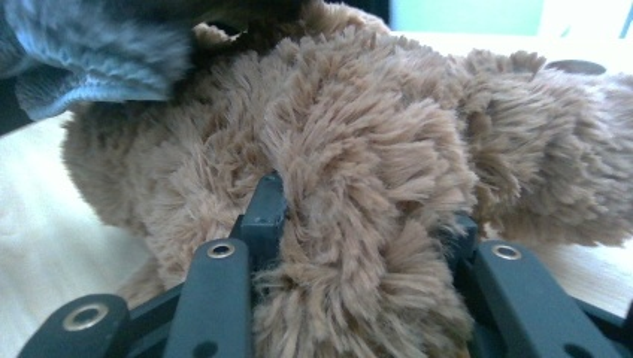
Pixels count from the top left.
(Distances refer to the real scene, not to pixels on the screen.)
distance between the spot at (608, 293) and the spot at (409, 129) = 13.1 cm.
the spot at (494, 161) depth (from camera) = 10.2 cm.
lens-to-spot at (409, 129) distance = 8.2 cm.
distance camera to the spot at (476, 154) = 10.3 cm.
depth at the spot at (279, 197) = 8.3 cm.
dist the spot at (494, 161) to the spot at (284, 145) = 6.7 cm.
measured depth of the spot at (293, 318) = 7.0 cm.
